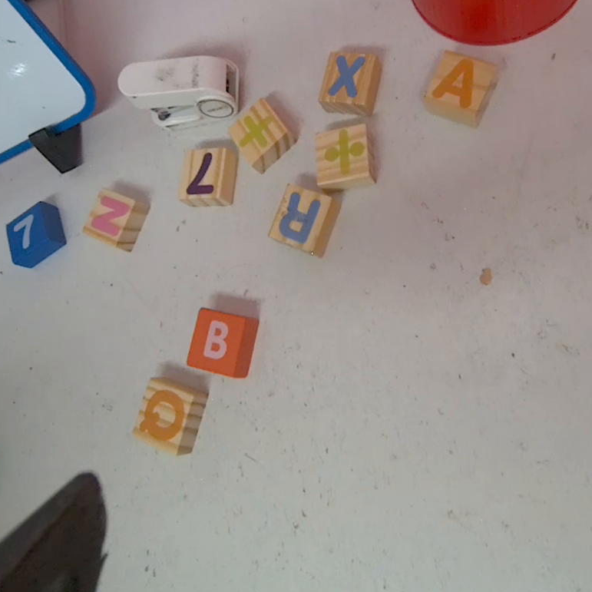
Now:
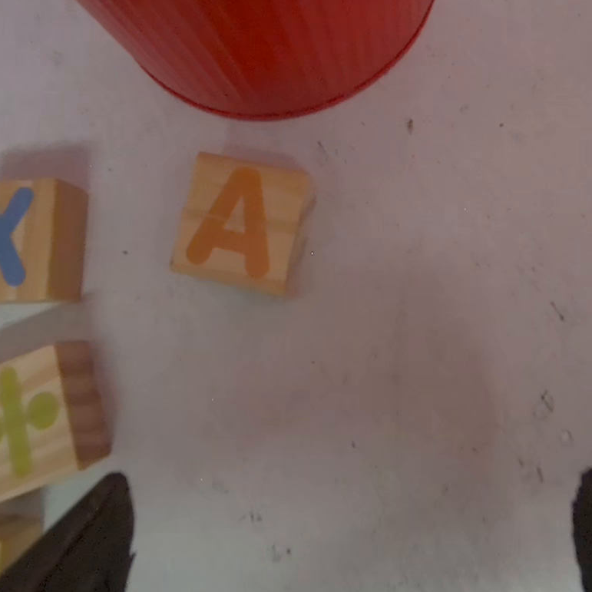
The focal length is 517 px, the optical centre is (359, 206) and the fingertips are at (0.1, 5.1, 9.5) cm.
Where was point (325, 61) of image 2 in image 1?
[516, 13]
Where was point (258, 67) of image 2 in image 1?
[480, 17]
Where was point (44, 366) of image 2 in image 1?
[360, 131]
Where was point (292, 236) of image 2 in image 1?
[484, 92]
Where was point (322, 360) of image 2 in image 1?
[485, 158]
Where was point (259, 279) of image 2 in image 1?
[465, 108]
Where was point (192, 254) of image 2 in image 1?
[435, 93]
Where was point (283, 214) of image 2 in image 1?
[481, 82]
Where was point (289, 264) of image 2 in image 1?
[480, 105]
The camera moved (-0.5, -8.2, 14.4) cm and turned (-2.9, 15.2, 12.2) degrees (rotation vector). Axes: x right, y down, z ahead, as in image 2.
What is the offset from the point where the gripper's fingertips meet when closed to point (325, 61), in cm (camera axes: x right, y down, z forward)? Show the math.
In image 1: (516, 13)
Lens distortion: small, but non-square pixels can throw off triangulation
Depth ≈ 12.8 cm
Right of the camera ≈ -0.9 cm
Down from the camera ≈ -3.4 cm
Offset = (right, down, depth) − fingertips = (-0.9, -3.4, 12.8) − (0.1, 5.1, 9.5) = (-1.0, -8.5, 3.3) cm
Would closing now pinch that exact spot? no
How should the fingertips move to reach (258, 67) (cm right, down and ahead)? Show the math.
In image 1: (480, 17)
Lens distortion: small, but non-square pixels can throw off triangulation
Depth ≈ 12.3 cm
Right of the camera ≈ -2.4 cm
Down from the camera ≈ -3.1 cm
Offset = (right, down, depth) − fingertips = (-2.4, -3.1, 12.3) − (0.1, 5.1, 9.5) = (-2.5, -8.2, 2.8) cm
Would closing now pinch that exact spot? no
